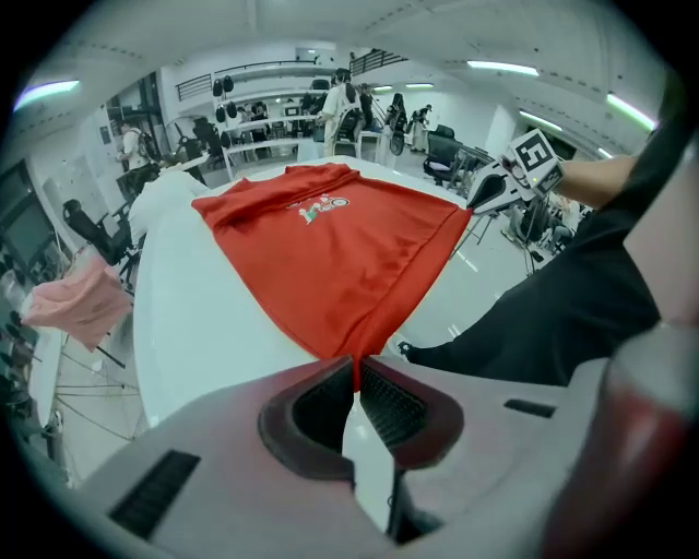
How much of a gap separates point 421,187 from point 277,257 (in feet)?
1.527

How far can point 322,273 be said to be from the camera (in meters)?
0.178

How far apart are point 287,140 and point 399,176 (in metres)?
2.791

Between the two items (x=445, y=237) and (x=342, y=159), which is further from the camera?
(x=342, y=159)

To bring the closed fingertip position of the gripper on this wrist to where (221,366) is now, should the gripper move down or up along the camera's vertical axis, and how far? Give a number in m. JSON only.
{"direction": "down", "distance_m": 0.036}

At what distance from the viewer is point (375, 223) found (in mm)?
281

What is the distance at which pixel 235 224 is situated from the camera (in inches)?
10.63

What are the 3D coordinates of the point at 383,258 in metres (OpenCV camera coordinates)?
(0.038, -0.021, 0.199)

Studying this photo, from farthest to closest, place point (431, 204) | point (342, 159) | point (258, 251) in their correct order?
point (342, 159), point (431, 204), point (258, 251)

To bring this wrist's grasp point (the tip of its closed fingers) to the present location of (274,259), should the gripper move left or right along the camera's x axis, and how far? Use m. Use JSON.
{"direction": "left", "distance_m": 0.104}

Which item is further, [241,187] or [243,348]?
[241,187]

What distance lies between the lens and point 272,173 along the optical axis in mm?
479

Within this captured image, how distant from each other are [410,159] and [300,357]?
530.6 centimetres

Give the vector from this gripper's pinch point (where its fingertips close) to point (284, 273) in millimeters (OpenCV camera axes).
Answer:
(-84, -56, 67)

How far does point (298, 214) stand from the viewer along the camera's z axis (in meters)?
0.295

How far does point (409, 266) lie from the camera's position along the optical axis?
206 millimetres

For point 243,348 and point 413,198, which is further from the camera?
point 413,198

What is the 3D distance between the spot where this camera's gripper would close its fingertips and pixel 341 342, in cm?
3.2

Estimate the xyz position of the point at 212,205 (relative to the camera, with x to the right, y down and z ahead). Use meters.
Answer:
(-0.311, -0.155, 0.285)

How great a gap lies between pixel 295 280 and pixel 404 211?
0.252 meters

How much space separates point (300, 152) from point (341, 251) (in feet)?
8.616

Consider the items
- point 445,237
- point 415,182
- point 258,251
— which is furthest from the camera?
point 415,182

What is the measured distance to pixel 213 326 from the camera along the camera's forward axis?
0.148m

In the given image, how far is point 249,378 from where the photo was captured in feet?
0.402

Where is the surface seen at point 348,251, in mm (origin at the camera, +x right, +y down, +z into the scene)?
(-5, -30, 203)

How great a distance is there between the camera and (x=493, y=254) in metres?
1.559

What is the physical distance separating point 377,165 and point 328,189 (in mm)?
363
